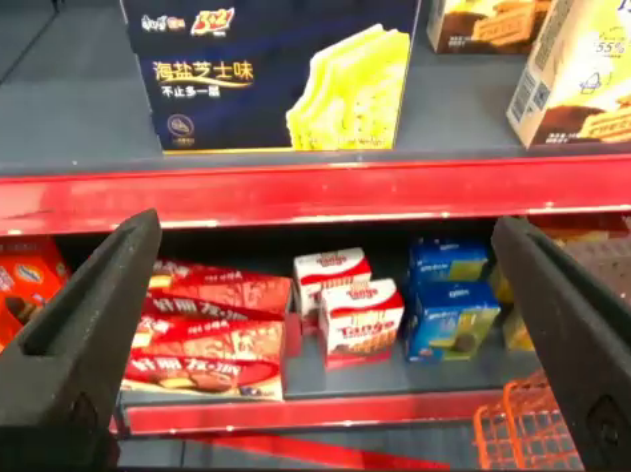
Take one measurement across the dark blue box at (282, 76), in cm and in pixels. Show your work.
Physical size ≈ 16.5 cm
Edge pixels: (143, 76), (405, 76)
Apparent size = 405 - 143 = 262 px
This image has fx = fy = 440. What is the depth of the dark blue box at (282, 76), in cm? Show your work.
Distance from the camera = focal length · physical size / apparent size = 440 · 16.5 / 262 = 27.7 cm
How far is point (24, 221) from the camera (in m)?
0.303
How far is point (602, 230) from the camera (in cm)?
52.2
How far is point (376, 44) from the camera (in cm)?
26.3
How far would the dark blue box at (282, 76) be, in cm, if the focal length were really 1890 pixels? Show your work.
Distance from the camera = focal length · physical size / apparent size = 1890 · 16.5 / 262 = 119.0 cm
